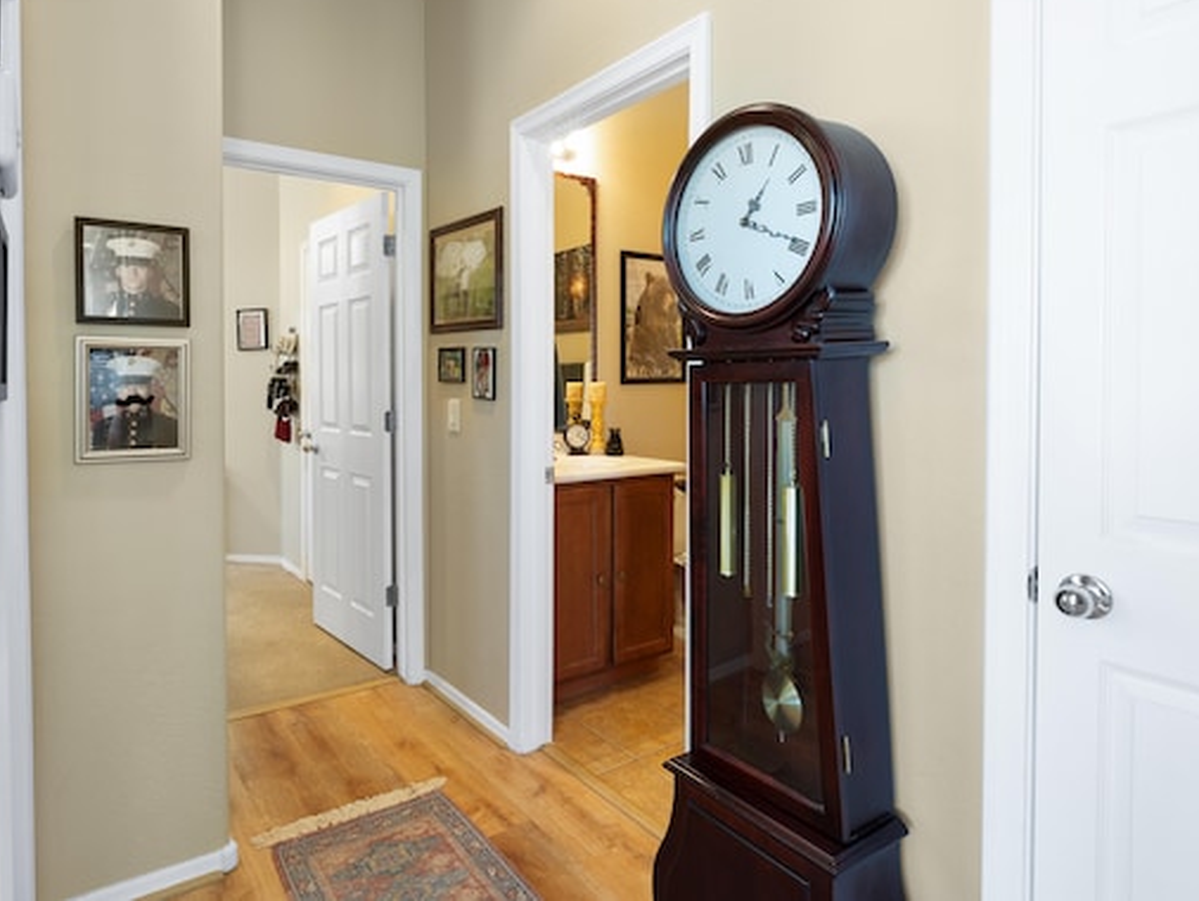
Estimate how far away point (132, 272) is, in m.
1.971
